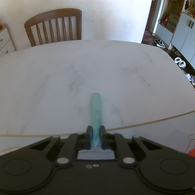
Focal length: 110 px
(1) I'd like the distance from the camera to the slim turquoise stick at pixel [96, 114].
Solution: 0.175 metres
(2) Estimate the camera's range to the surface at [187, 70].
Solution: 1.453 metres
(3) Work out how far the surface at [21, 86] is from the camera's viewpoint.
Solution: 0.209 metres
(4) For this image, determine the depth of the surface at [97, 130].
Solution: 0.147 metres
